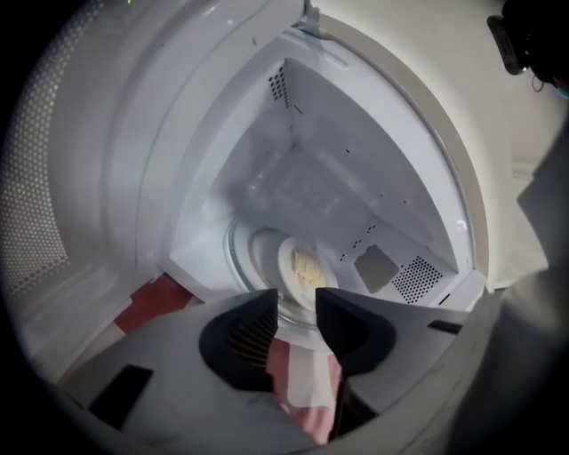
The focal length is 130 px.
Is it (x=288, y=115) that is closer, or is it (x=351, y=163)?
(x=288, y=115)

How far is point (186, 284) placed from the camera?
99mm

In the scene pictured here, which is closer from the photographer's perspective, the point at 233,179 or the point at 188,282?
the point at 188,282

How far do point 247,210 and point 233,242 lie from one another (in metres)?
0.102

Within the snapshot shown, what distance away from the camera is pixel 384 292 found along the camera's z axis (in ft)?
0.589

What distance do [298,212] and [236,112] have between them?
28.4 cm

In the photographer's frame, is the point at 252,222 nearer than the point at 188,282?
No

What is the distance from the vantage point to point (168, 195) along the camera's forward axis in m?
0.063

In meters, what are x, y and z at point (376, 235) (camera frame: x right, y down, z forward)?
(0.198, 0.030, 0.283)

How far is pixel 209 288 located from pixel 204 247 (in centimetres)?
4.5

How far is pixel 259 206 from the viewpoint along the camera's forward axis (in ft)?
1.006

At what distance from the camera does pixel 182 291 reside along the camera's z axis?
0.348ft

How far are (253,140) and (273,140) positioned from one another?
54 millimetres

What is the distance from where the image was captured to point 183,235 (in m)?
0.098

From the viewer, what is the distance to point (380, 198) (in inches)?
9.00

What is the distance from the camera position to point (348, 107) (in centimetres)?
6.4

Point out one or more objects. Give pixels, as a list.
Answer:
- glass turntable (245, 259)

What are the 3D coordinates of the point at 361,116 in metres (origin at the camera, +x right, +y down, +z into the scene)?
(0.044, -0.067, 0.065)
